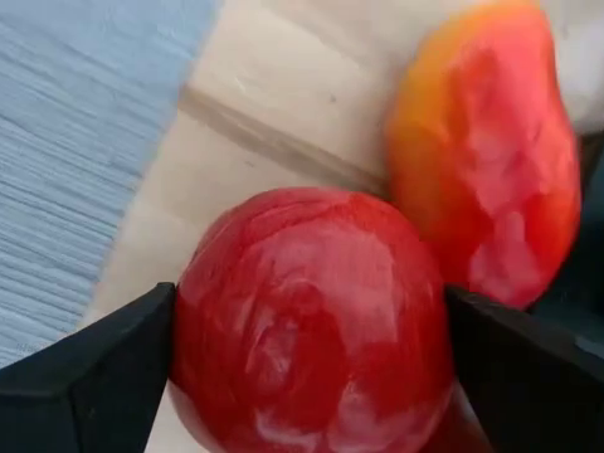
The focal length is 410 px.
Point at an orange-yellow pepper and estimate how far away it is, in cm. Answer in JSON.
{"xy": [481, 136], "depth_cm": 12.8}
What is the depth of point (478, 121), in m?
0.127
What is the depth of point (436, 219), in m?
0.136
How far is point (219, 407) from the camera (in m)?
0.084
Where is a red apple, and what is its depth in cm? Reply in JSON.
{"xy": [312, 373], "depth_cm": 8.1}
